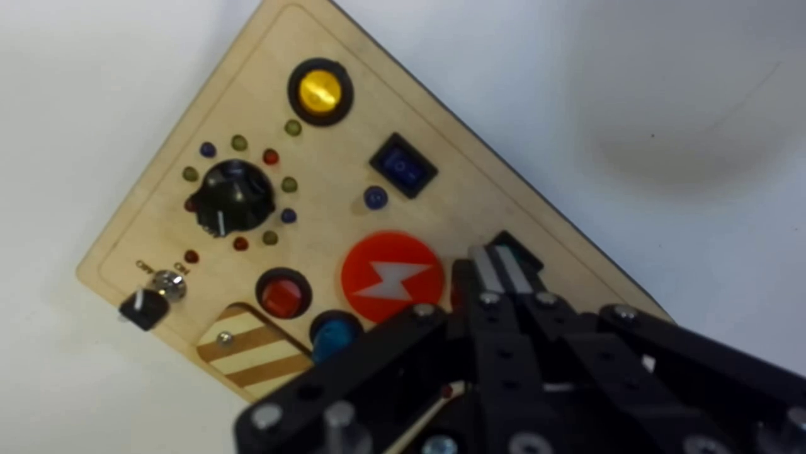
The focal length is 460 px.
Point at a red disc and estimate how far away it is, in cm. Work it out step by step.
Position in the image: (393, 275)
Edge pixels: (343, 289), (437, 258)
Apparent size = √((437 - 343)² + (289 - 258)²) = 99 px
Real size ≈ 3.9 cm
Distance = focal length · real size / apparent size = 460 · 3.9 / 99 = 18.1 cm
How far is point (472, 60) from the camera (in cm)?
17.7
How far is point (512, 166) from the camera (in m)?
0.188
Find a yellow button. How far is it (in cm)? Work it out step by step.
Position in the image: (320, 87)
Edge pixels: (320, 69), (320, 115)
Apparent size = 115 - 69 = 46 px
Real size ≈ 1.5 cm
Distance = focal length · real size / apparent size = 460 · 1.5 / 46 = 15.0 cm
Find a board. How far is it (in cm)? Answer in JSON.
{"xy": [387, 191], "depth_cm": 16.7}
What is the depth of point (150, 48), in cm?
18.4
